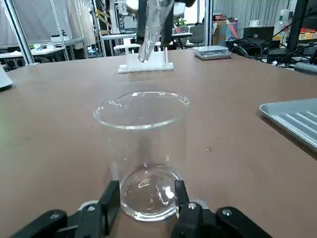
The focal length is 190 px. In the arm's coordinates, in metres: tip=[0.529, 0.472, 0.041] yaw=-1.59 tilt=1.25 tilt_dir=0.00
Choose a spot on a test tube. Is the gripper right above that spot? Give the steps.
Test tube: at (151, 31)
Where the gripper would land: (152, 215)
Error right in the picture ≈ 0.004 m
Error up in the picture ≈ 0.221 m
Picture right, in the arm's axes = (cos(yaw), sin(yaw)) = (cos(-1.59), sin(-1.59)) = (-0.019, -1.000)
Picture up, in the arm's axes = (-sin(yaw), cos(yaw)) = (1.000, -0.019)
Move = error right × picture right + error up × picture up = 0.004 × (-0.019, -1.000) + 0.221 × (1.000, -0.019) = (0.221, -0.008) m
New position = tip + move = (0.529, 0.472) + (0.221, -0.008) = (0.750, 0.464) m
Distance to move = √(0.221² + (-0.008)²) = 0.221 m
Lined up (within 0.02 m)? 0.221 ≥ 0.02, so no
